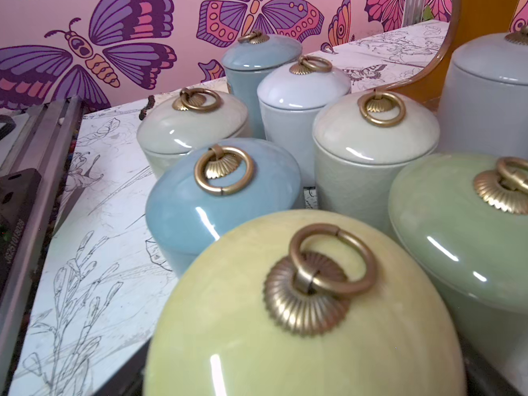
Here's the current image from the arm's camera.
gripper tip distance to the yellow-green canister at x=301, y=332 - 1.8 inches
